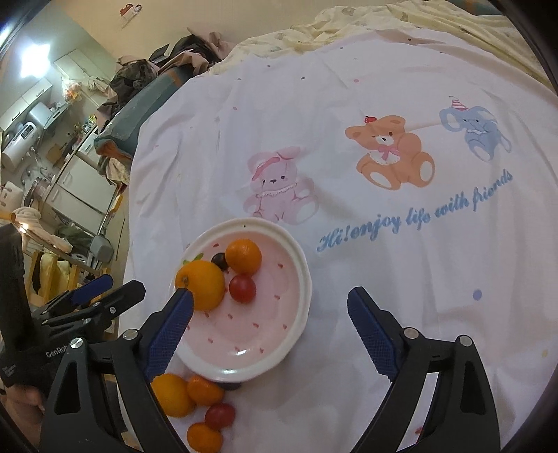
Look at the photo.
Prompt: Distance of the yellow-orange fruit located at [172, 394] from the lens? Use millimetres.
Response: It's 172 mm away.

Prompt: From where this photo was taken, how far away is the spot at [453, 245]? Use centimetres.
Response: Close to 15.5 cm.

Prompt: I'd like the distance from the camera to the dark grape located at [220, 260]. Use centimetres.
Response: The camera is 27.1 cm from the dark grape located at [220, 260].

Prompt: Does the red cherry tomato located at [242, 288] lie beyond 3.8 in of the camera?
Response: yep

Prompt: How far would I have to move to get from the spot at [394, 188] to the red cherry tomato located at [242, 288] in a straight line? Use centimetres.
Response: ~20.3 cm

